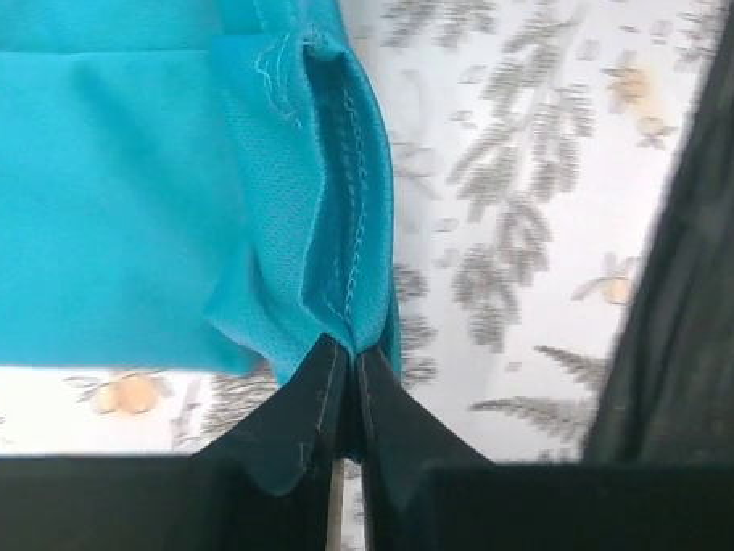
Distance of pixel x=543, y=397 from the lens?
Options: 198 mm | 79 mm | 315 mm | 125 mm
Answer: 198 mm
How far into the scene is pixel x=280, y=469, counting from the camera?
Options: 46 mm | 72 mm
Answer: 72 mm
Estimate the camera's range to pixel x=124, y=432.
Options: 199 mm | 1194 mm | 657 mm | 361 mm
Answer: 199 mm
How far apart are pixel x=137, y=95 and pixel x=45, y=263 in real space, point to point?
Options: 257 mm | 543 mm | 122 mm | 58 mm
Answer: 58 mm
Could you work out the distance between pixel x=124, y=432 and pixel x=485, y=190?
Options: 80 mm | 137 mm | 47 mm | 27 mm
Answer: 137 mm
